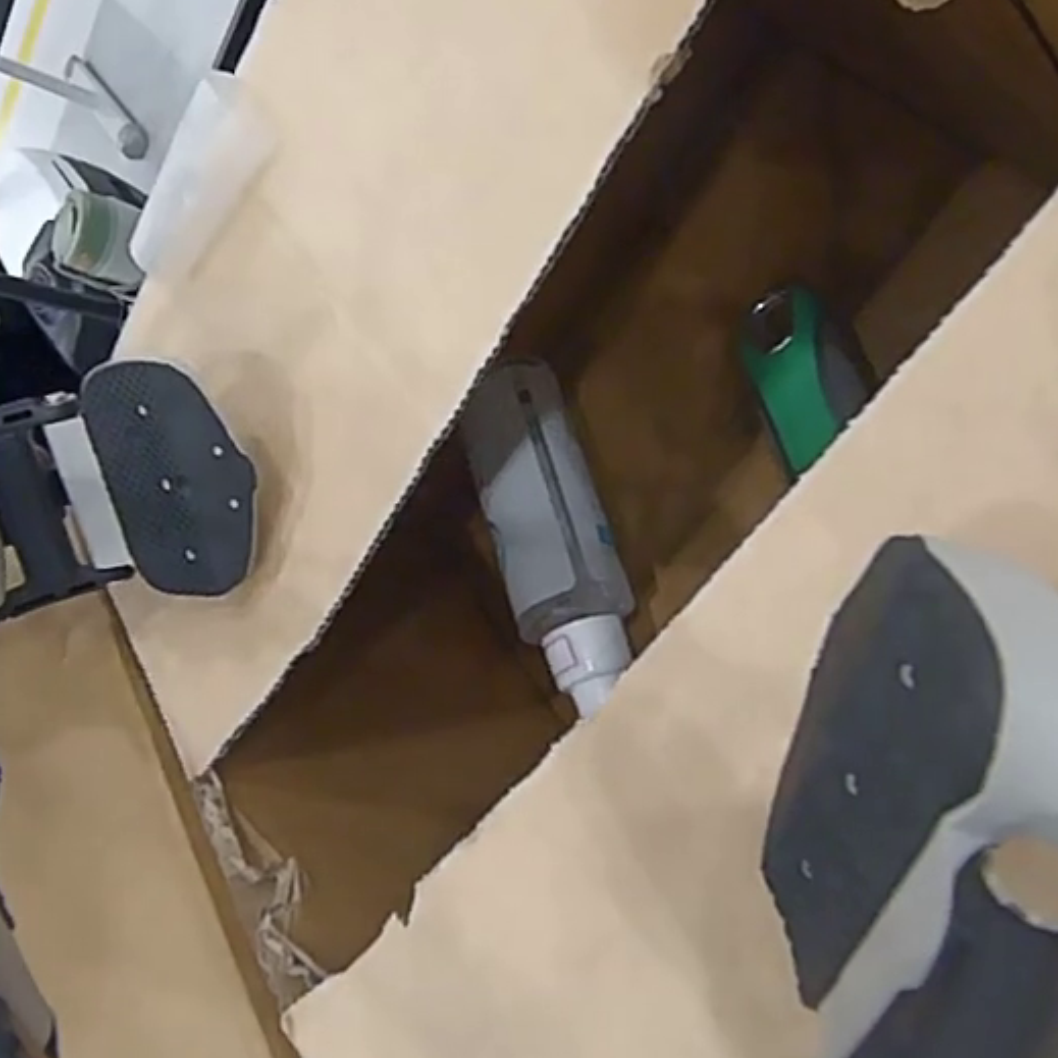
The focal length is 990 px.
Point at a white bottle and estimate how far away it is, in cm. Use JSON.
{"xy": [553, 547], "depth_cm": 31.4}
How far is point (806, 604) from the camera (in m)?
0.131
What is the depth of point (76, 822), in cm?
24.7
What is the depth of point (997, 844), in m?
0.073
